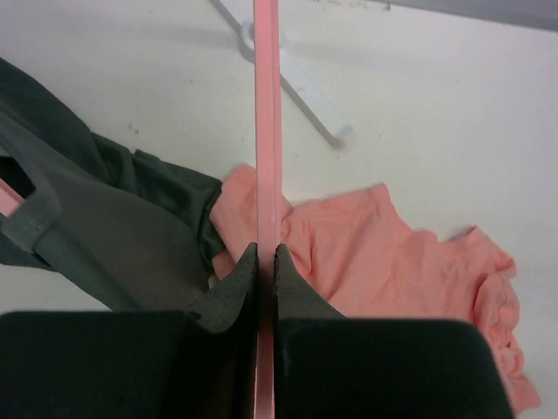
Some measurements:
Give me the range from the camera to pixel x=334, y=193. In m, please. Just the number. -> 0.466
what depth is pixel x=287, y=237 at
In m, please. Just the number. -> 0.405
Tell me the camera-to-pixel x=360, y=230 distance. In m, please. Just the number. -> 0.439
